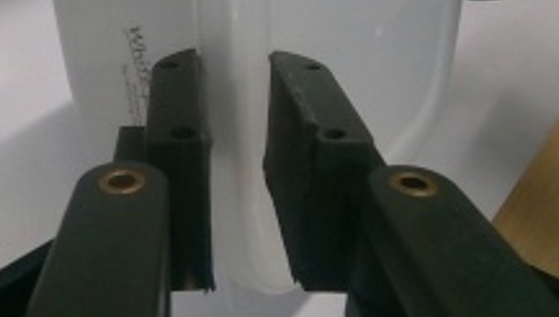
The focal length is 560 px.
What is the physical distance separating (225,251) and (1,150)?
0.085 meters

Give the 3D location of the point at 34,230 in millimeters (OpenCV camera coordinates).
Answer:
(-72, 21, 158)

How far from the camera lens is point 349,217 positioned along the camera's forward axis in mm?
87

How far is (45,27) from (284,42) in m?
0.103

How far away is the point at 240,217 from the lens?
119mm

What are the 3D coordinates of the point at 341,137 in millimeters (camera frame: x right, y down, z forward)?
(9, -3, 86)

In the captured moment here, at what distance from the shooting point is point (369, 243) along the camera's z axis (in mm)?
80

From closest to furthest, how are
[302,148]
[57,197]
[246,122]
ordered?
[302,148] < [246,122] < [57,197]

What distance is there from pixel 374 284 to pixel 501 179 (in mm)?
217

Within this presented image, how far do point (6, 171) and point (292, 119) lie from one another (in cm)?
10.9

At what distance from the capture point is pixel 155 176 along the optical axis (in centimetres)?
7.5

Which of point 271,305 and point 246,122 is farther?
point 271,305

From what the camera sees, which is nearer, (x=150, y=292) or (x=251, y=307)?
(x=150, y=292)

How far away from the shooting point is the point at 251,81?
0.113 metres

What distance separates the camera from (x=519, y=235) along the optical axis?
265mm

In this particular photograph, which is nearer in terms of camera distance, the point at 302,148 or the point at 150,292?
the point at 150,292

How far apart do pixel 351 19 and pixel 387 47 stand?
22mm

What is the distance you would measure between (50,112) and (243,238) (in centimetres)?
9.4

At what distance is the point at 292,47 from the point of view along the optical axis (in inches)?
5.66

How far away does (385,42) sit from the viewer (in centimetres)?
18.2

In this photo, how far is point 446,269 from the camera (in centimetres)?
6.5

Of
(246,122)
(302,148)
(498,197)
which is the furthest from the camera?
(498,197)

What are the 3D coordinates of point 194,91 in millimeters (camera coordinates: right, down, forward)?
(-15, -11, 95)
